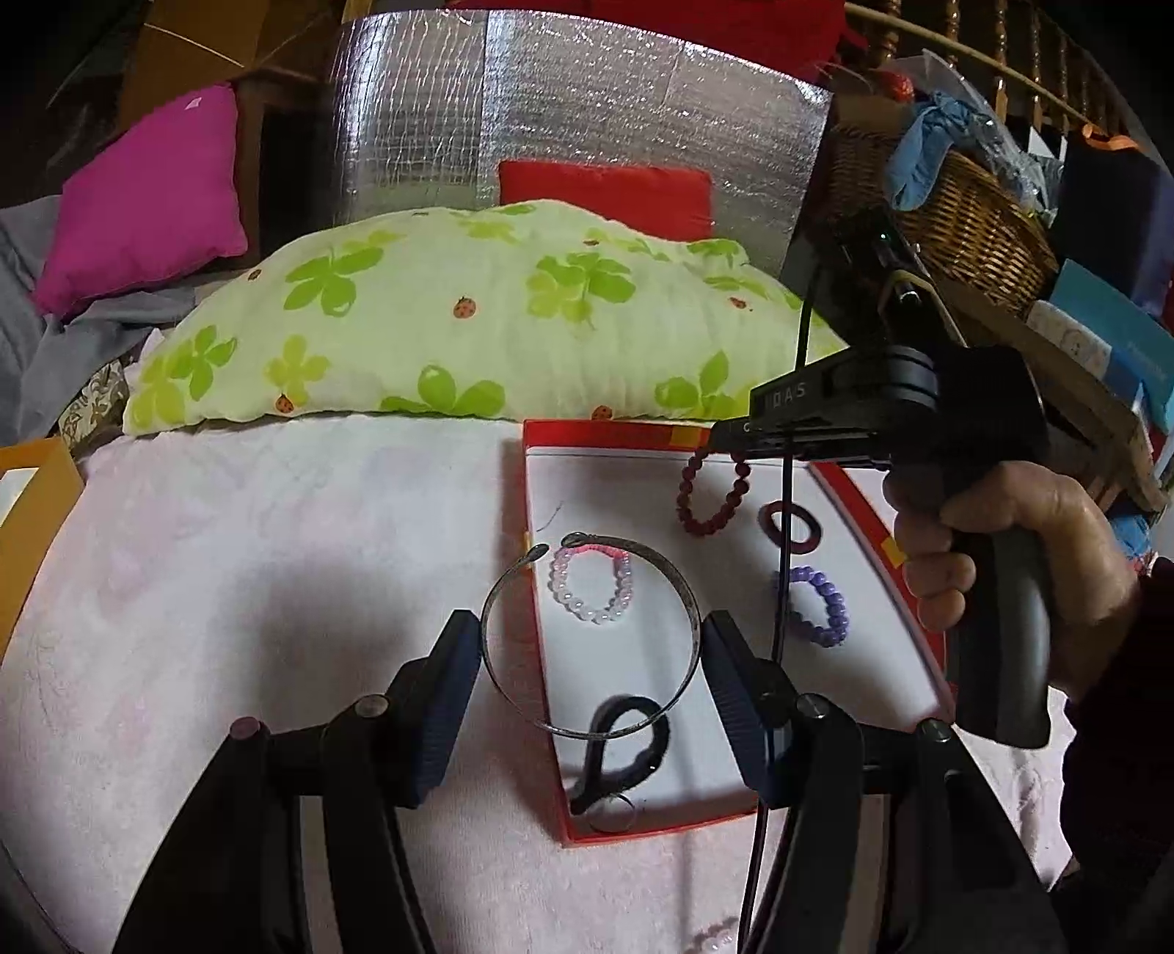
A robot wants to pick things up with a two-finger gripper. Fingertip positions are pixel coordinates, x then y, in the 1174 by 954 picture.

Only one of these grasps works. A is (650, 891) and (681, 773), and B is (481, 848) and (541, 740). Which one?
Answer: A

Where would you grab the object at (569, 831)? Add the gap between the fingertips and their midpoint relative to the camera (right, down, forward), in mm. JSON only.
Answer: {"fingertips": [[655, 866], [667, 798]], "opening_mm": 32, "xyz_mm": [31, 134, 146]}

